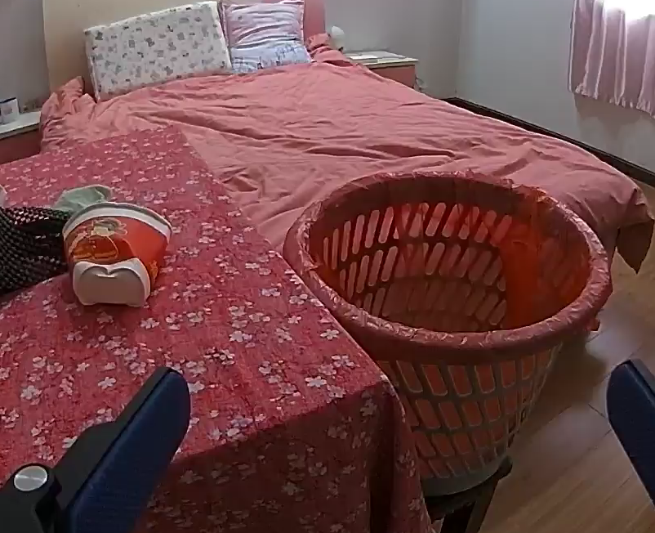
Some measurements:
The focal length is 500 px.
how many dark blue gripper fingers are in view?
There are two dark blue gripper fingers in view.

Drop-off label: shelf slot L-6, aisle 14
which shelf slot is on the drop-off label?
The shelf slot is L-6.

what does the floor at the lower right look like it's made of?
wood or wood laminate

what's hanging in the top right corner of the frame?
a pink curtain

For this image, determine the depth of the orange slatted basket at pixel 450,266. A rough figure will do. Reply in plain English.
It's about 0.5 meters away.

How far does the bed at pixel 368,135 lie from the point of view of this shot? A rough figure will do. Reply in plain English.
1.4 meters, roughly.

